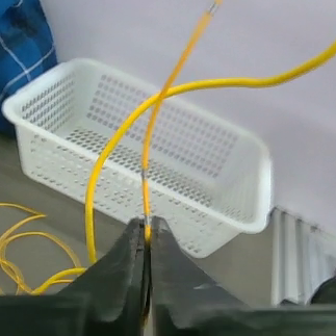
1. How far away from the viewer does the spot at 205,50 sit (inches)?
25.2 inches, roughly.
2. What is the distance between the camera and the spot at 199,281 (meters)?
Roughly 0.088 meters from the viewpoint.
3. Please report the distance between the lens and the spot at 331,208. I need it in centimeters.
The spot at 331,208 sits about 71.0 centimeters away.
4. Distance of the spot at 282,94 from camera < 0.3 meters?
no
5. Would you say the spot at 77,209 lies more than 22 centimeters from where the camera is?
yes
